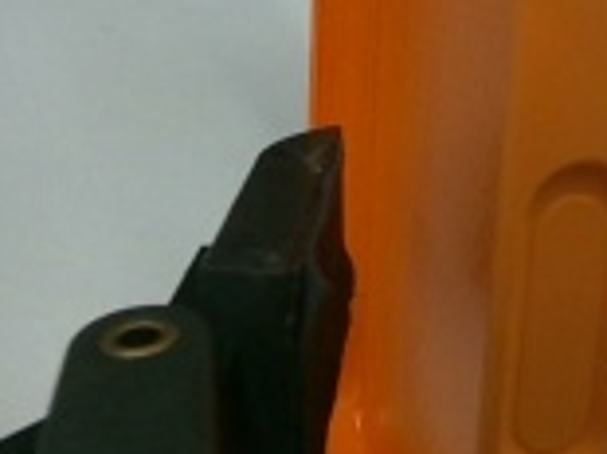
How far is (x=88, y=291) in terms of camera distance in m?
0.234

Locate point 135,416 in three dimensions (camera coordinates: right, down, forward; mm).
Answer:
(-11, 12, 60)

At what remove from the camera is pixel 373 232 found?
0.123 metres

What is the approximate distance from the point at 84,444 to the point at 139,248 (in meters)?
0.192

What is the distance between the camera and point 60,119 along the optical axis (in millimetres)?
284

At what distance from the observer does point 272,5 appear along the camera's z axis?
0.357 m

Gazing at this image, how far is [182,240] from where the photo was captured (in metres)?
0.252

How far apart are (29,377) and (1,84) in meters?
0.119

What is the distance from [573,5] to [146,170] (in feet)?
0.753

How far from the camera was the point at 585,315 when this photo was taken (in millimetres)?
60

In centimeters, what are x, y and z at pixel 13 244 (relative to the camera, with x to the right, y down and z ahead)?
(-7.7, 0.4, 24.3)

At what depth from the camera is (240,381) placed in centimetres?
7.2

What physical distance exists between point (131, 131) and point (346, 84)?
0.567ft

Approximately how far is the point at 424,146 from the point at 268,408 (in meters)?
0.032

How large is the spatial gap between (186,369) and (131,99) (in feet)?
0.801

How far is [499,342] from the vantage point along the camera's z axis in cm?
6.1

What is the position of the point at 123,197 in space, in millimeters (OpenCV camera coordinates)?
(-52, -9, 262)

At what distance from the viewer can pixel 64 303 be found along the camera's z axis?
23.1 centimetres
